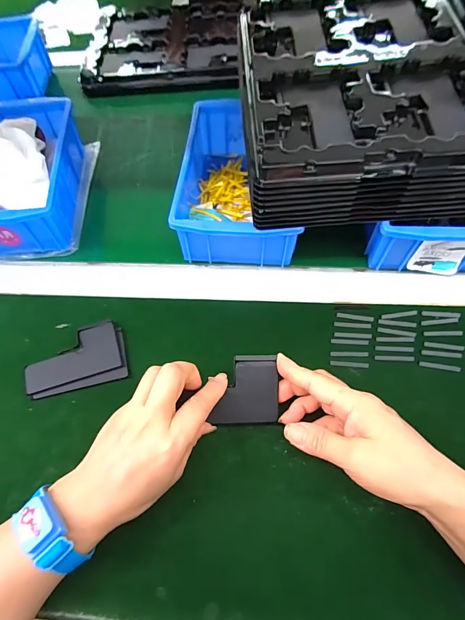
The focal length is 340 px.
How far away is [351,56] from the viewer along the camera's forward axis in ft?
1.249

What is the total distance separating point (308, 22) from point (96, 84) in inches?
12.62

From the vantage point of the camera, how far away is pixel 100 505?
8.06 inches

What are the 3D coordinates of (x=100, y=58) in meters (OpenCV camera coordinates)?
(-0.210, -0.377, 0.607)

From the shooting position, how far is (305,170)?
30.1 centimetres

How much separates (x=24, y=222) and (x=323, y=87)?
32.4 centimetres

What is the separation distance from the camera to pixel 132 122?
55.7 cm

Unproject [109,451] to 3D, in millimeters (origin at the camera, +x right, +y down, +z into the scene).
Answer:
(-90, 104, 225)

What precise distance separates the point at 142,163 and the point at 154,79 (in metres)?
0.177

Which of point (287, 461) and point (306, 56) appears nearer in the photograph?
point (287, 461)

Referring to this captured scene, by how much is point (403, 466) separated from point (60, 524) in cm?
22.7

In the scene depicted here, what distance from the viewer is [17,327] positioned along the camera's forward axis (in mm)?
358

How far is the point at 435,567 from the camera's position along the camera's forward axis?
229 mm

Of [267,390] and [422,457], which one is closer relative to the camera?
[422,457]

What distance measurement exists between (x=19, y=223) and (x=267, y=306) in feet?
0.912

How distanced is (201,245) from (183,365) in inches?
6.41

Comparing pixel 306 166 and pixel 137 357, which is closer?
pixel 306 166

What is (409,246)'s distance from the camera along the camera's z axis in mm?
358

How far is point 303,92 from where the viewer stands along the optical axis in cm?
36.0

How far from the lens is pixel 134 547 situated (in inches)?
9.35

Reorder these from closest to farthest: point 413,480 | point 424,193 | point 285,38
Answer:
point 413,480, point 424,193, point 285,38

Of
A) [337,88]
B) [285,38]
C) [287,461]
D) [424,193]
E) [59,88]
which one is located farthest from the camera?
[59,88]

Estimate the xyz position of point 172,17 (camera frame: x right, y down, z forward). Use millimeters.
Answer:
(-107, -477, 678)
